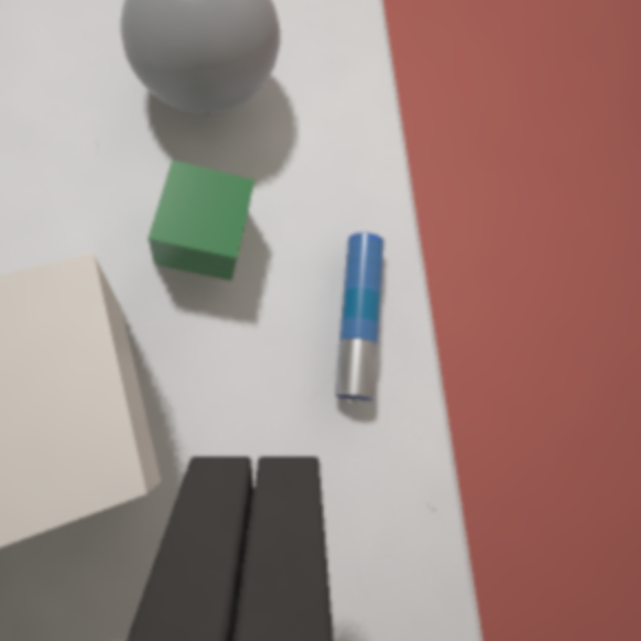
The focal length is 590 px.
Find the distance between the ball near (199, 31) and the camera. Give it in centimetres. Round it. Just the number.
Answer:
13
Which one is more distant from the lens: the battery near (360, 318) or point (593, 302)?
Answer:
point (593, 302)
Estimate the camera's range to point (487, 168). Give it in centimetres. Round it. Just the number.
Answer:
91
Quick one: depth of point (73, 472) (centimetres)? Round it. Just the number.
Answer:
10
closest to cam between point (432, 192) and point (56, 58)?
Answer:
point (56, 58)
